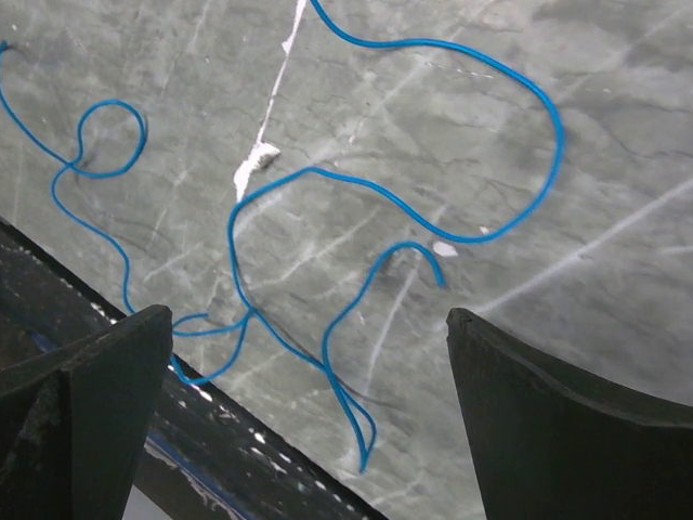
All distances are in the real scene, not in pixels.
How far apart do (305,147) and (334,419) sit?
12.5 centimetres

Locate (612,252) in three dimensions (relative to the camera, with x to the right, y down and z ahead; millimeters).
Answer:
(82, -2, 148)

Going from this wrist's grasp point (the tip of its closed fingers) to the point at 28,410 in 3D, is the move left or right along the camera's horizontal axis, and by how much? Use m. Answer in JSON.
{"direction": "left", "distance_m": 0.040}

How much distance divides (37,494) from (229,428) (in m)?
0.183

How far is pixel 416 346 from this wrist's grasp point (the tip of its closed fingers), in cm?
5.8

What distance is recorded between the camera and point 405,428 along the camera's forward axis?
0.668 feet

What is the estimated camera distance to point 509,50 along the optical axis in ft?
0.462

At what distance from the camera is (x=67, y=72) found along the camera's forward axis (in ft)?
0.713

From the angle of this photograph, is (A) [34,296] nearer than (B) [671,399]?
No

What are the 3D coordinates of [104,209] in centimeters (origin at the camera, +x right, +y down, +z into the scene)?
(-12.6, -2.6, 23.9)

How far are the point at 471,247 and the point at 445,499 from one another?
0.117 meters

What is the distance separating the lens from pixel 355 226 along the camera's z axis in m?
0.181

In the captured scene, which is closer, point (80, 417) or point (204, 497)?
point (80, 417)

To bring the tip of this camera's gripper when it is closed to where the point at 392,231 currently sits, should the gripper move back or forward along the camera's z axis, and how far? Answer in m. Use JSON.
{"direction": "forward", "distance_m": 0.027}

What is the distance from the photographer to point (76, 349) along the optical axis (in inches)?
3.96

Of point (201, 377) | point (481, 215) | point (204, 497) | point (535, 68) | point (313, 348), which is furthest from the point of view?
point (204, 497)

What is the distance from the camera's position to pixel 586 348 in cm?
16.0

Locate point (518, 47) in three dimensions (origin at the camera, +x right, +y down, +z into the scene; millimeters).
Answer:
(50, -63, 140)

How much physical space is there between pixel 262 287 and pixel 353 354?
50mm

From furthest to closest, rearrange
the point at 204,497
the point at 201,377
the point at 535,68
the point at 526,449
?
the point at 204,497 > the point at 201,377 > the point at 535,68 > the point at 526,449

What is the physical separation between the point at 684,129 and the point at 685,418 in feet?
0.327

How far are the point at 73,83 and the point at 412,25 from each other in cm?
16.8

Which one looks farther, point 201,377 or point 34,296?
point 34,296

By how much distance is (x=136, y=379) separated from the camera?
0.118 meters

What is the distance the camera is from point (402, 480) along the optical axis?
21.4cm

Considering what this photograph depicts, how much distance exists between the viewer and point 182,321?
24.1 cm

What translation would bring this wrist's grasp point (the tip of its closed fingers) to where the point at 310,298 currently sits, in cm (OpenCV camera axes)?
(-0.3, -0.1, 5.3)
